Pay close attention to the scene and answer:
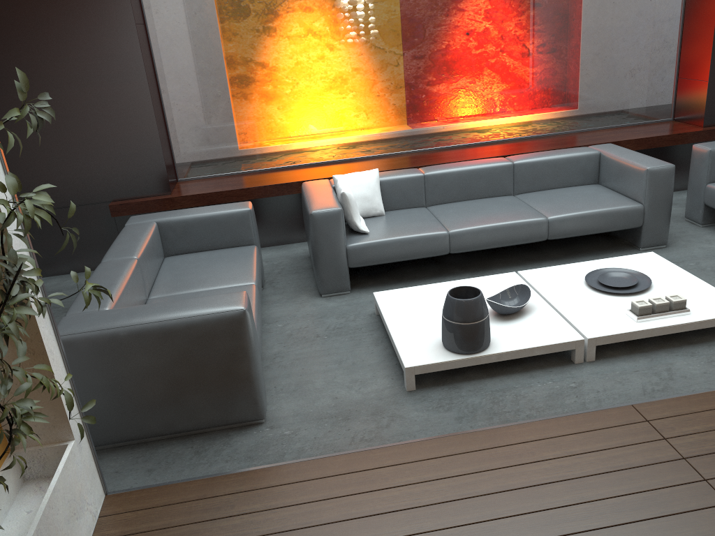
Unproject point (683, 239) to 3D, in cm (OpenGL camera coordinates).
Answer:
(261, 23, -494)

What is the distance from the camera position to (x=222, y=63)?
18.0 feet

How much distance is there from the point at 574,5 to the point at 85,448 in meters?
5.50

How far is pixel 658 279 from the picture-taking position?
13.0ft

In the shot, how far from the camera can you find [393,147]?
6003 mm

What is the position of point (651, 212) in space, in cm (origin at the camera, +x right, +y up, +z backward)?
(221, 42, -466)

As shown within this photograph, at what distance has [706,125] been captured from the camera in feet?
19.3

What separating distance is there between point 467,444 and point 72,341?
188 centimetres

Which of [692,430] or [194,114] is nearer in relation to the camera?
[692,430]

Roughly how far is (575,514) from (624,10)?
16.8 feet

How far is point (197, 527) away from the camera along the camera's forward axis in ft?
8.30

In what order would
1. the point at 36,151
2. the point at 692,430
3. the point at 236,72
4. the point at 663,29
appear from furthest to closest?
the point at 663,29
the point at 236,72
the point at 36,151
the point at 692,430

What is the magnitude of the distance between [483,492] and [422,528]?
32 cm

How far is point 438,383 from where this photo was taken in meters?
3.36

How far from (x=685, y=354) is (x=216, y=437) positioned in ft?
8.36

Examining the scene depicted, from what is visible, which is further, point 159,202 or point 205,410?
point 159,202

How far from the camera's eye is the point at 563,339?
11.1 feet

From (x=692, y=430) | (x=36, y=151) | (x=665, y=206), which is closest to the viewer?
(x=692, y=430)

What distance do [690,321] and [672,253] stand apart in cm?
143

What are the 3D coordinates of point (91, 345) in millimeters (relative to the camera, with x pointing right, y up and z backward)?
(-1229, -359, -2857)

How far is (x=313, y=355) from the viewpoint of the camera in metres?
3.77

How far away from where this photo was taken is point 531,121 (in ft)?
20.0

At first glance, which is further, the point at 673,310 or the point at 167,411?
the point at 673,310
